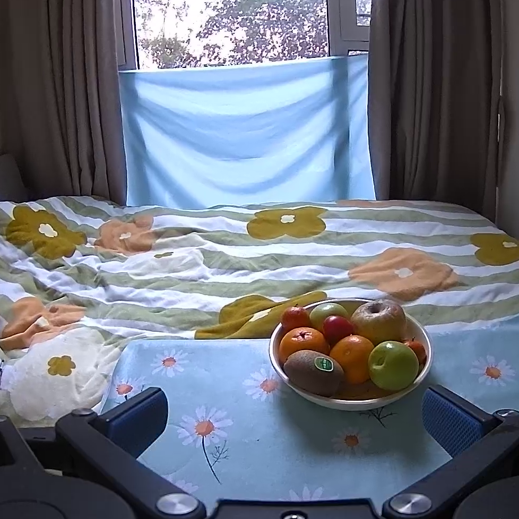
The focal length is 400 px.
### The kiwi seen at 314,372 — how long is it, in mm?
68 mm

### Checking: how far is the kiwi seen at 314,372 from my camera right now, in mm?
412 mm

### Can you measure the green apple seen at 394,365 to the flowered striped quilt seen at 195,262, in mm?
872 mm

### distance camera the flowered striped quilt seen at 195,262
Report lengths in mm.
1153 mm

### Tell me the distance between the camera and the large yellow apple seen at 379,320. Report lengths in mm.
468 mm

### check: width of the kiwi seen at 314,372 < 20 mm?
No

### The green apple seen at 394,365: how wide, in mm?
56 mm

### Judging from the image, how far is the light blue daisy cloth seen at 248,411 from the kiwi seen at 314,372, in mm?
97 mm

